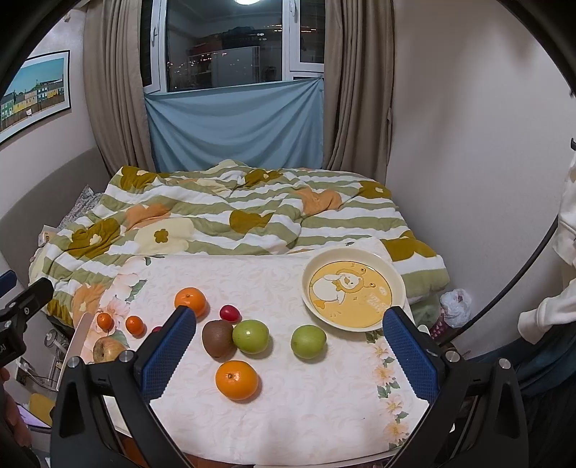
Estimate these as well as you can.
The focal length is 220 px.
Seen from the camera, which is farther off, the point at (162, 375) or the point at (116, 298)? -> the point at (116, 298)
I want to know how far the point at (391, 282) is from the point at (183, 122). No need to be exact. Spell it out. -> one hundred sixty-four centimetres
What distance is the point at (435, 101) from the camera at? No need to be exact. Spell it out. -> sixty-nine centimetres
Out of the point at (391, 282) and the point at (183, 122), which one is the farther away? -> the point at (183, 122)
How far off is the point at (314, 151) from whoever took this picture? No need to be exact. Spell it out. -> one hundred fifty-four centimetres
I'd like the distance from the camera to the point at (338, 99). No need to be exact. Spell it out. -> one hundred fifteen centimetres
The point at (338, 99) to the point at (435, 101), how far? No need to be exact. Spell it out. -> sixty-four centimetres
